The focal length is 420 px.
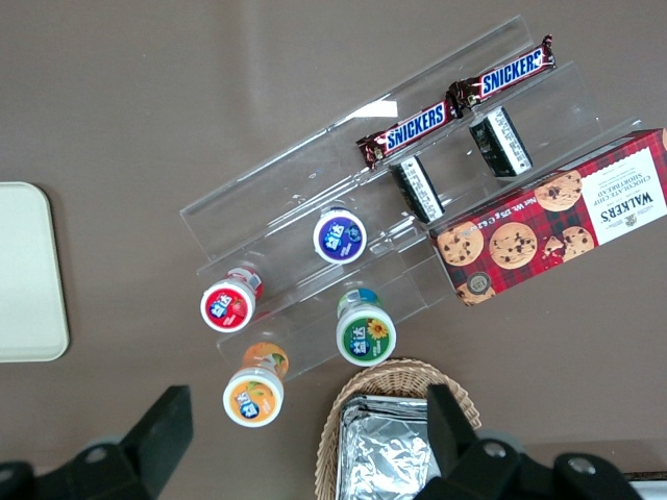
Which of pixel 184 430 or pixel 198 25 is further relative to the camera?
pixel 198 25

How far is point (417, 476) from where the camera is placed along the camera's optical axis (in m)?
0.578

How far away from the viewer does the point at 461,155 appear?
55.5 cm

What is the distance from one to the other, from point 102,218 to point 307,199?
280 millimetres

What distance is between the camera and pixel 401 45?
53.2cm

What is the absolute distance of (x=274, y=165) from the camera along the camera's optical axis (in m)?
0.551

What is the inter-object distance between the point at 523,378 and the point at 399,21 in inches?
20.80

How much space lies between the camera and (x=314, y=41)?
0.531 meters

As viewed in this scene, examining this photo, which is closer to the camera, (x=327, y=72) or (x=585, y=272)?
(x=327, y=72)

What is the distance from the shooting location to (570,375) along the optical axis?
61.8 centimetres

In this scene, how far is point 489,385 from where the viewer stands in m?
0.618

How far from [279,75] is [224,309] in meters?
0.313

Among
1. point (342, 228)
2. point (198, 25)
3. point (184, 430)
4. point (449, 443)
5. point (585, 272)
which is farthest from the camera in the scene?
point (585, 272)

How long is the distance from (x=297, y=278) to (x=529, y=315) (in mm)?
338

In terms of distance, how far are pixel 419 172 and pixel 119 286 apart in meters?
0.444

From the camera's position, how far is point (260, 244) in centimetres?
56.9

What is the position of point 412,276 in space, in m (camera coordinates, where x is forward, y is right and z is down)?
(0.532, 0.093, 0.038)

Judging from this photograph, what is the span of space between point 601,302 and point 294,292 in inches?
17.34

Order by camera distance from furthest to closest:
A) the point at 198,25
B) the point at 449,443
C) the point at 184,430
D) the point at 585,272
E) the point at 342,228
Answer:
the point at 585,272
the point at 198,25
the point at 342,228
the point at 184,430
the point at 449,443

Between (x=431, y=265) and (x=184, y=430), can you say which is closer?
(x=184, y=430)

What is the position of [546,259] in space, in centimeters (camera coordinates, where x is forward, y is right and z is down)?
(40.1, 20.0, 1.3)

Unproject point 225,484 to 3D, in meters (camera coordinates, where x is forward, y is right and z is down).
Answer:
(0.637, -0.175, 0.364)

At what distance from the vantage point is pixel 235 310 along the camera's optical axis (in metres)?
0.419
